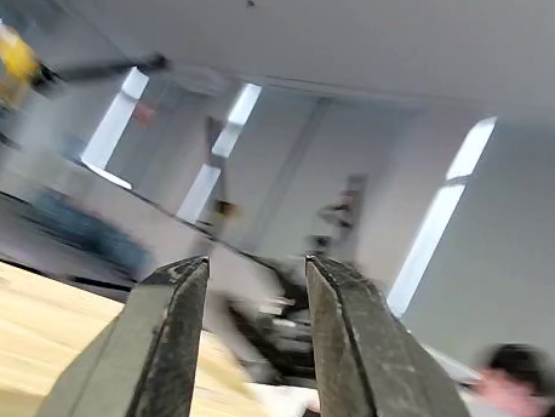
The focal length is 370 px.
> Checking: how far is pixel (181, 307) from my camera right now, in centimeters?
I'd estimate 7.1 cm.
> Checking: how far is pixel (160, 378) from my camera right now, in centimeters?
I'd estimate 6.0 cm.
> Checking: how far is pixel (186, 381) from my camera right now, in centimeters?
I'd estimate 7.2 cm.
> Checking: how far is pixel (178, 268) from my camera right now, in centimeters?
I'd estimate 8.0 cm.
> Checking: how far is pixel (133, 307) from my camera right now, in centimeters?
I'd estimate 6.8 cm.
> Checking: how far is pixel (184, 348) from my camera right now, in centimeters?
I'd estimate 7.2 cm.
